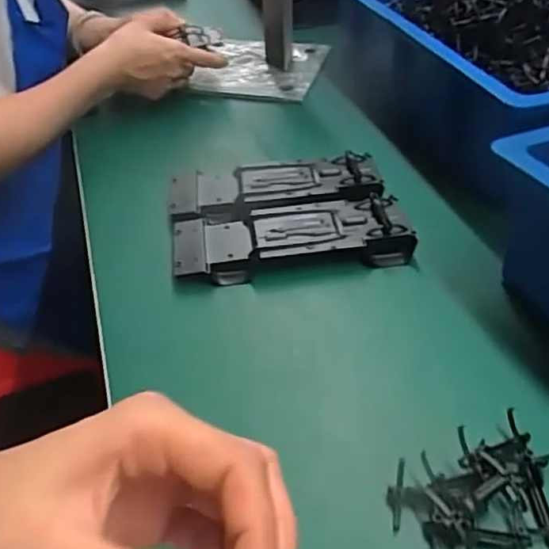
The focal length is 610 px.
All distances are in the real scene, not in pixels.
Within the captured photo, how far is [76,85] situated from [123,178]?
0.398 ft

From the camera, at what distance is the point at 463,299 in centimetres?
46.9

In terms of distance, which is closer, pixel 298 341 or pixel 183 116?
pixel 298 341

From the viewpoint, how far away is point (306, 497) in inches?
13.31

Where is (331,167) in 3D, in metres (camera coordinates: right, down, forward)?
(0.055, -0.102, 0.572)

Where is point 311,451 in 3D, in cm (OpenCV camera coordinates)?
(2.2, 10.4, 36.3)

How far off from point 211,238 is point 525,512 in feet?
1.003

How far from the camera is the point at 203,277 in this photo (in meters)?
0.475

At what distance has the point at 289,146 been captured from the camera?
2.238 ft

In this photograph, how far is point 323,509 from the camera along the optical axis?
0.333m

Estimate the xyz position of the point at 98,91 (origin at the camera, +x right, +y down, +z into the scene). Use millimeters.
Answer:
(-198, -206, 676)

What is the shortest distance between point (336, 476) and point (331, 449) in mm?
18

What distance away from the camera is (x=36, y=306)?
720 mm

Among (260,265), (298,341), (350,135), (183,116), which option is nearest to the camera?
(298,341)

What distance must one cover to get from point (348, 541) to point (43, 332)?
52.4cm

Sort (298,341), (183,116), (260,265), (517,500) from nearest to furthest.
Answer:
(517,500)
(298,341)
(260,265)
(183,116)

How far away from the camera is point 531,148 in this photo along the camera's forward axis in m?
0.415

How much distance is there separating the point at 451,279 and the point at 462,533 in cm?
21.3

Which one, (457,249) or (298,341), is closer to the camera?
(298,341)

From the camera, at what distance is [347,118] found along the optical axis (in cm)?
65.6

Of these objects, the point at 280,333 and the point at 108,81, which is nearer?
the point at 280,333

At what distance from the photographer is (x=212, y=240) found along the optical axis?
510 mm

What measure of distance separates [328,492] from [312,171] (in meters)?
0.314
